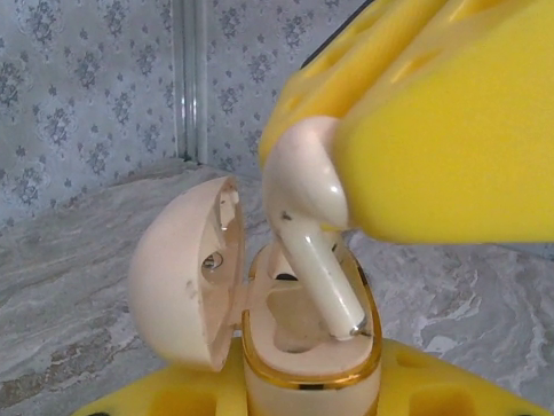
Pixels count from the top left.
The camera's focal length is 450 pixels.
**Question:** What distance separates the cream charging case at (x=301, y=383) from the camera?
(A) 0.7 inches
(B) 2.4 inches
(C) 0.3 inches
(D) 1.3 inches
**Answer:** B

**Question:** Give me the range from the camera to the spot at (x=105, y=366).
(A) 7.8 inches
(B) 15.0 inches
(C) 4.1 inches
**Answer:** B

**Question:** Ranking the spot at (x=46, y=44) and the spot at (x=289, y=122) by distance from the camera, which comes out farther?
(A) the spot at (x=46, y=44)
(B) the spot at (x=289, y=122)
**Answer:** A

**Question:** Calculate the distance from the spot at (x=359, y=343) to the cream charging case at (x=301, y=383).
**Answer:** 0.4 inches

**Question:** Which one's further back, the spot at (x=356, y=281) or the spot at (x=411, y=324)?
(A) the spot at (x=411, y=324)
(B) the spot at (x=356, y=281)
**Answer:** A

